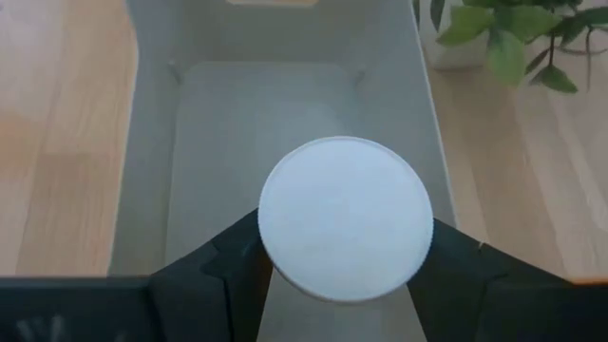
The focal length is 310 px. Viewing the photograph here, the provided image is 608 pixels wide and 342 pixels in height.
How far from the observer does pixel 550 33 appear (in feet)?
0.56

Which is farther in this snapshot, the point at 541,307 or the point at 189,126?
the point at 189,126

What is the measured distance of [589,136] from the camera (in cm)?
24.0

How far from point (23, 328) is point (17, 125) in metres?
0.23

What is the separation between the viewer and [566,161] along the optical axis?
0.759 ft

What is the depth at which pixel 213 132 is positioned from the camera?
207 millimetres

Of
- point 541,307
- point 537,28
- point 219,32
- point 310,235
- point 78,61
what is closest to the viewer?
point 541,307

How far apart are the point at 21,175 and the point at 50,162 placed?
1.7cm

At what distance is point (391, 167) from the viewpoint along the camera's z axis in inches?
3.35

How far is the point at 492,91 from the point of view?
246 millimetres

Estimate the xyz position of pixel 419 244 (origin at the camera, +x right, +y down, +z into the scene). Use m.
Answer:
(0.029, 0.018, 0.077)

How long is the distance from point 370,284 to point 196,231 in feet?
0.46

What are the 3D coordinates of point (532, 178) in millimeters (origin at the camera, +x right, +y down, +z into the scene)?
(167, 4, 224)

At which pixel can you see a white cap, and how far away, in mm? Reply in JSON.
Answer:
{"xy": [344, 218], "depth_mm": 79}

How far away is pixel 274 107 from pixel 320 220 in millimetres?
153

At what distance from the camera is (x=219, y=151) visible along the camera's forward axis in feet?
0.67

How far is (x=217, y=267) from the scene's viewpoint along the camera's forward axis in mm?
64

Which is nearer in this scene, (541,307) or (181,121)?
(541,307)
